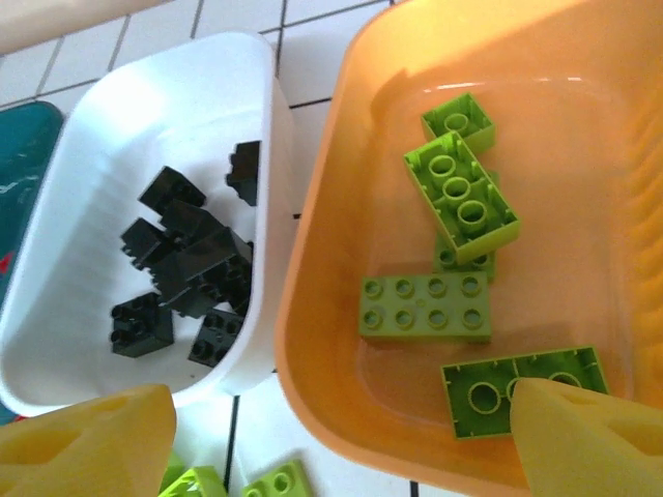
> From the wrist camera's view, which side of the green brick seen at <427, 305> faces away from the gripper: left or right? Return JSON.
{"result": "right"}
> Scrolling through this picture from its lower end, which of the lime-green brick seen at <461, 116> or the green brick seen at <427, 305> do you come across first? Return JSON.
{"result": "the green brick"}
> In pixel coordinates where y counts downward from the top row, which of the green brick seen at <427, 305> or the lime-green brick seen at <461, 116> has the larger y value? Return JSON.
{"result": "the green brick"}
> Were the green brick seen at <427, 305> dragged directly away from the gripper, would it drift right or left in this view? Return JSON.
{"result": "right"}
